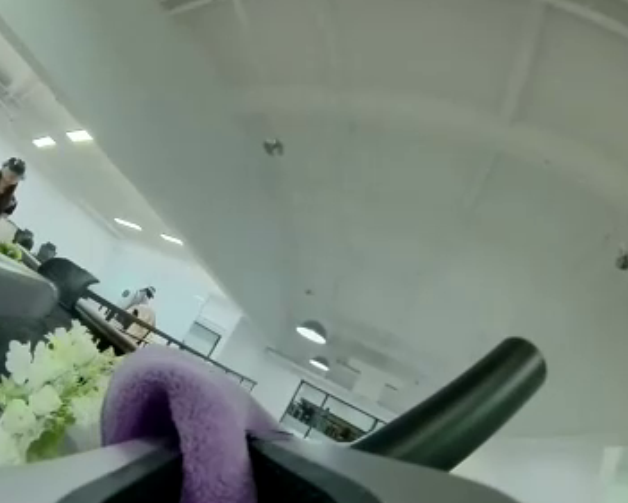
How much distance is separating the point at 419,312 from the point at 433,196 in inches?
88.83

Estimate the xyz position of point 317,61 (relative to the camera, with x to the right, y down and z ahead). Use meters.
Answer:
(0.122, -1.681, 2.281)

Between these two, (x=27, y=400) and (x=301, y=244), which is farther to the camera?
(x=301, y=244)

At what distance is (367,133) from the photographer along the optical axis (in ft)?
8.96

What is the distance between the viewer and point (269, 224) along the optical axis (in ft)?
14.26

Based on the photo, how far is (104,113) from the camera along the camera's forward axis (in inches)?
71.78

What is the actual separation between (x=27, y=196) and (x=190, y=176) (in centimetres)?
525.6

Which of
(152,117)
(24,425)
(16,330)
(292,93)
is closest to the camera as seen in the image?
(24,425)

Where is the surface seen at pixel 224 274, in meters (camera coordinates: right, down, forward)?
(-1.420, 0.358, 4.179)

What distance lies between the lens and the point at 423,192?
301.6 cm

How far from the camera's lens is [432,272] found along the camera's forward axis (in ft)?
12.58

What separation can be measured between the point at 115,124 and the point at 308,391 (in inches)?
268.10

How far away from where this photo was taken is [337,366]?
21.264ft

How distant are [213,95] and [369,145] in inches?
66.55

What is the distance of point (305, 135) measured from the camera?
2960 millimetres

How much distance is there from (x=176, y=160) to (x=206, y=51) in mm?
1195

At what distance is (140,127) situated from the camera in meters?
2.16

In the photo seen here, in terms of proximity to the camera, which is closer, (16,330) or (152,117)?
(16,330)

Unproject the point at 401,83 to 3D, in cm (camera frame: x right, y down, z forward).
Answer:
(79.8, -140.6, 223.5)

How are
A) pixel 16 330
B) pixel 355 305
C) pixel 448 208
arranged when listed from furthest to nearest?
pixel 355 305 > pixel 448 208 > pixel 16 330

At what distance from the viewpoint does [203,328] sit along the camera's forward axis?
5.62 m

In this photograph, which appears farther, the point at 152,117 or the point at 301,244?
the point at 301,244

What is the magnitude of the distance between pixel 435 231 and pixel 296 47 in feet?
7.97
